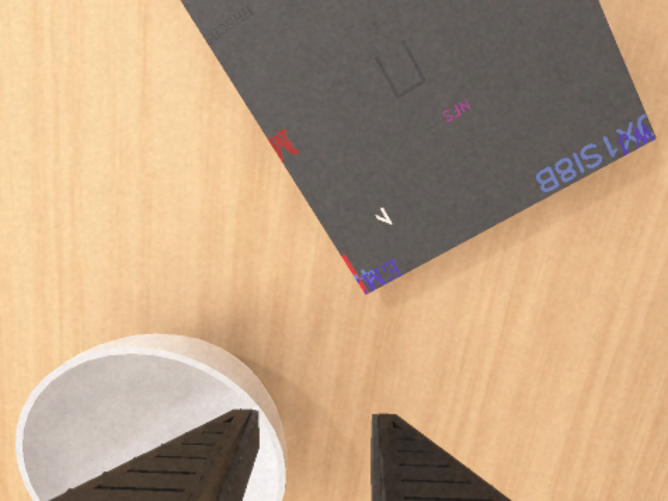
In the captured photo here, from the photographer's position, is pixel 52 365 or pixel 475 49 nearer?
pixel 475 49

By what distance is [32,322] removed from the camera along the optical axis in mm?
237

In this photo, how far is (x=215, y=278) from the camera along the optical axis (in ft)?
0.726

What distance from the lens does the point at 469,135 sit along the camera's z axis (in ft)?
0.576

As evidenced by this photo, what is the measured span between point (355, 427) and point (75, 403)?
140 millimetres

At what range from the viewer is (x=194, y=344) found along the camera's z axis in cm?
19.3

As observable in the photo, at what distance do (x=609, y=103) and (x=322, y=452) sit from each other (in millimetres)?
223

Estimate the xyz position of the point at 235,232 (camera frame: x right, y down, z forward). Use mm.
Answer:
(-48, -9, 213)

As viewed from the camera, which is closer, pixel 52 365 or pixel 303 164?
pixel 303 164

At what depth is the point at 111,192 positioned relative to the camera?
0.696 feet

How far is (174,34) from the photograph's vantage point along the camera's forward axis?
0.188 m

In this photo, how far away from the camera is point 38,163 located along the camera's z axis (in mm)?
211

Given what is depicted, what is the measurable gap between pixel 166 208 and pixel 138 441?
12.9cm

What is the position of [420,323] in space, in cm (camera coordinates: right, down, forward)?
(4.4, 3.7, 22.0)

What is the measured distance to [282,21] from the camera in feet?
0.553

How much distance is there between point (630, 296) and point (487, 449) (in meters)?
0.111

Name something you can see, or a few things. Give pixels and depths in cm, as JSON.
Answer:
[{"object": "book", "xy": [403, 54], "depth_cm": 16.8}, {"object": "bowl", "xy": [145, 416], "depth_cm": 24.4}]
